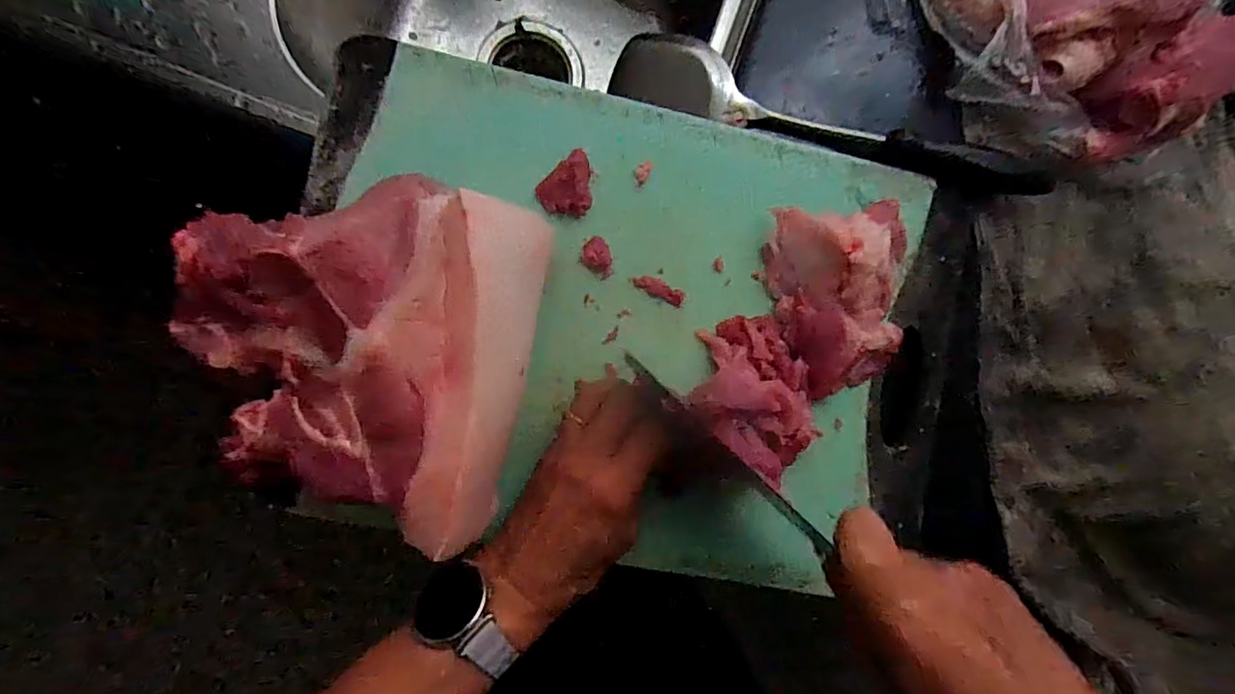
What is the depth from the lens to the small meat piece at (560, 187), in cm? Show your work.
Opposite edges: (576, 148), (576, 218)
Physical span parallel to the image plane ≈ 4.5 cm
Span in the image = 218 - 148 = 70 px
Focal length ≈ 550 px
Depth = focal length × physical span / span in the image = 550 × 4.5 / 70 = 35.4 cm
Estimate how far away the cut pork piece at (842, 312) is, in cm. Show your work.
Opposite edges: (820, 213), (820, 400)
Physical span parallel to the image plane ≈ 12.2 cm
Span in the image = 400 - 213 = 187 px
Depth = focal length × physical span / span in the image = 550 × 12.2 / 187 = 35.9 cm
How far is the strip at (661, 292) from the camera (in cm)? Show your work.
Opposite edges: (631, 277), (684, 300)
Physical span parallel to the image plane ≈ 3.8 cm
Span in the image = √((684 - 631)² + (300 - 277)²) = 58 px
Depth = focal length × physical span / span in the image = 550 × 3.8 / 58 = 36.0 cm
